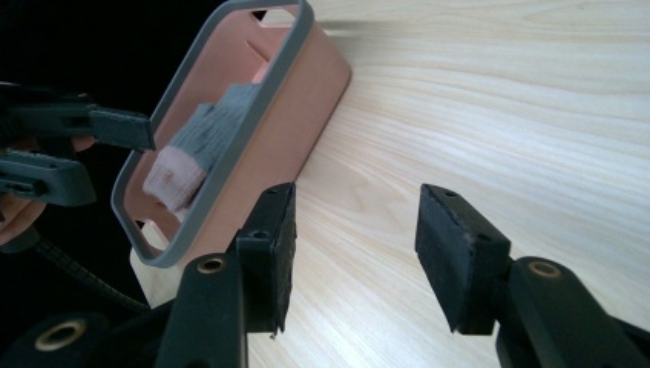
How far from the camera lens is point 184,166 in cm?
31.4

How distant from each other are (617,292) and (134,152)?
446mm

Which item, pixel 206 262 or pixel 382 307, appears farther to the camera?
pixel 382 307

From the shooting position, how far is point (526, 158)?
8.27 inches

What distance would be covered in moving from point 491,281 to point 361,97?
0.891 feet

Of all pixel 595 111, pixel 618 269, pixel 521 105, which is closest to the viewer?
pixel 618 269

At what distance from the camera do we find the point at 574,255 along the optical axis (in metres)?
0.178

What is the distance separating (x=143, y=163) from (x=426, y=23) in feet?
1.136

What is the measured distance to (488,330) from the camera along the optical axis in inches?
2.95

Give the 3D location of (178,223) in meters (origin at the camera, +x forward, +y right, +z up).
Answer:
(0.391, -0.172, -0.046)

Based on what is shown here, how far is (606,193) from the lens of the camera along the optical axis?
179 millimetres

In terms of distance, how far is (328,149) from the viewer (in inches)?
12.73

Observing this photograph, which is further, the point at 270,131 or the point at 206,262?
the point at 270,131

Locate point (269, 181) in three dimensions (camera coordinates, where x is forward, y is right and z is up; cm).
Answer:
(30.8, -5.1, 0.2)

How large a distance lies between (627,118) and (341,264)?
204 millimetres

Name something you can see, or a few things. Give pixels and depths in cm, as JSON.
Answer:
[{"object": "folded grey cloth", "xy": [218, 121], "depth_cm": 33.9}]

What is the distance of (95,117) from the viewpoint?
218 mm

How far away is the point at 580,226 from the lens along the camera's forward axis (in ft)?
0.594
